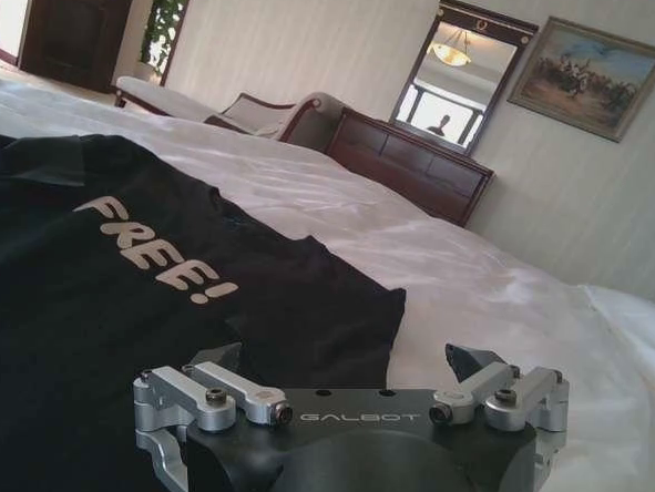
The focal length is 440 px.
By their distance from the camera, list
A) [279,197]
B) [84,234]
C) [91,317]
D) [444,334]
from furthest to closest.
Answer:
[279,197] > [444,334] > [84,234] > [91,317]

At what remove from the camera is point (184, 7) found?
4.127 m

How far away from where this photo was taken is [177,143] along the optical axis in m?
0.858

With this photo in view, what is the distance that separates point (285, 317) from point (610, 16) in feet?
11.664

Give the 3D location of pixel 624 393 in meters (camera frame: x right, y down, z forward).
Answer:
(0.391, 0.195, 0.565)

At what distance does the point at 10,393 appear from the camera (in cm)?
20.9

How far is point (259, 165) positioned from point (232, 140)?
0.171m

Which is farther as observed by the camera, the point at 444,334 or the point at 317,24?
the point at 317,24

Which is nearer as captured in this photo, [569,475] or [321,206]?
[569,475]

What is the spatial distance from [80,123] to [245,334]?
0.498 meters

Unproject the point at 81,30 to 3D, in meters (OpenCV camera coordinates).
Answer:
(-2.425, -2.127, 4.245)

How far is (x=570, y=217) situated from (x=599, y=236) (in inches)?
9.03

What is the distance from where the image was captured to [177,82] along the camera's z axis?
14.050ft

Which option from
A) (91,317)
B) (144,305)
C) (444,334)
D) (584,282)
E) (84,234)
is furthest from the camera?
(584,282)

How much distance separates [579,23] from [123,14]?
4.237 m

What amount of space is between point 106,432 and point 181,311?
0.429 ft

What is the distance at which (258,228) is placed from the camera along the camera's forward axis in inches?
21.67

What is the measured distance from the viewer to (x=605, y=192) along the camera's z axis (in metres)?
3.021

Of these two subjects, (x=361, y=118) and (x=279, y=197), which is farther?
(x=361, y=118)

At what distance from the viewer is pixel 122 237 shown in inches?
15.55

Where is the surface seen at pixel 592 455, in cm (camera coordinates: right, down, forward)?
(23.3, 18.5, 37.7)

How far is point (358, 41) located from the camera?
140.20 inches

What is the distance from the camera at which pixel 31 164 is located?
0.404m
